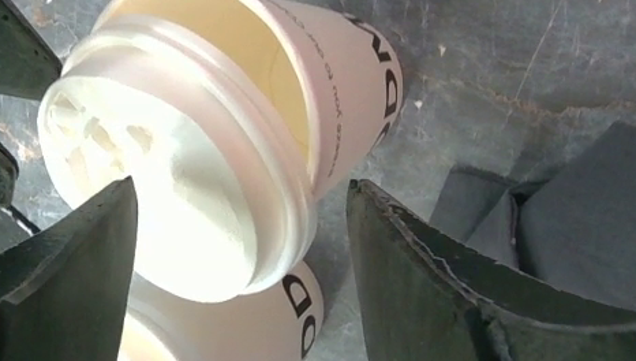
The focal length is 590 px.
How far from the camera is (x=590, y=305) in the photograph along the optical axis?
80 millimetres

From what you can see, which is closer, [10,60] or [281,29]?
[281,29]

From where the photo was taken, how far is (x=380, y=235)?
0.12 m

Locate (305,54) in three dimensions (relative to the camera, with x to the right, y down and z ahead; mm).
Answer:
(-4, -32, 150)

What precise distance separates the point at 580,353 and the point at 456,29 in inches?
7.89

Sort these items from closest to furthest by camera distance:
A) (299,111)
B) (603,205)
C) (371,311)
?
(371,311) → (299,111) → (603,205)

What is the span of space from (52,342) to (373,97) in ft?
0.46

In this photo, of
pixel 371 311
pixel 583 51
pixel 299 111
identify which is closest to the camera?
pixel 371 311

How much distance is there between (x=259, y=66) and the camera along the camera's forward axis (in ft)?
0.48

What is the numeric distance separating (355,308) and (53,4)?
0.24 meters

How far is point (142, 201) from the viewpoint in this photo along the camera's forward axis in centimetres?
15.5

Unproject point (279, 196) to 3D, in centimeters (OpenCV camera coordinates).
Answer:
(-0.9, 0.3, 14.0)

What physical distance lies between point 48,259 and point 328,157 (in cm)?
8.4

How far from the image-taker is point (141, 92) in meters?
0.13

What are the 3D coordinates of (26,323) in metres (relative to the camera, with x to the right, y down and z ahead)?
(-0.038, 0.019, 0.074)

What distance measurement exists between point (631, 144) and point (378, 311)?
0.12 metres

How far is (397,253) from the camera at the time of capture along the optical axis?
0.344 feet

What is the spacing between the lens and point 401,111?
0.829ft

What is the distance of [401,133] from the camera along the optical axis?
255 millimetres

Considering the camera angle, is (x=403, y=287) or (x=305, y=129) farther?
(x=305, y=129)

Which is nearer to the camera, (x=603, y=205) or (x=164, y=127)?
(x=164, y=127)

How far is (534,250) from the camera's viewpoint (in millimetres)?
210

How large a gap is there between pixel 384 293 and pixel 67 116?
0.09 metres
